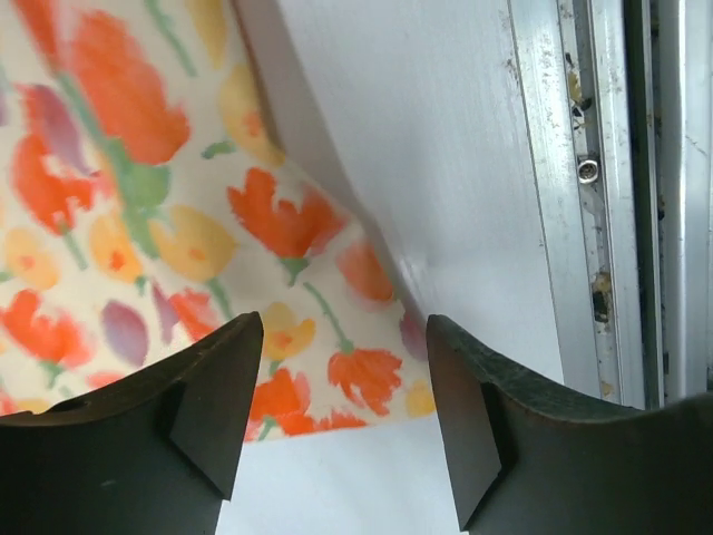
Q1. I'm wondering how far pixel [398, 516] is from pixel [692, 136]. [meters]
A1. 0.223 m

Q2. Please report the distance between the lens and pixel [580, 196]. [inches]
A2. 6.2 in

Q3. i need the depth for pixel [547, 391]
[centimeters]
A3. 8.0 cm

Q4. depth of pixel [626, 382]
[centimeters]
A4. 18.9 cm

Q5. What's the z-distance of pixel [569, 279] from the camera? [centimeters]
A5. 17.1 cm

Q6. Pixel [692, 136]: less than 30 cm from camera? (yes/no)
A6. Yes

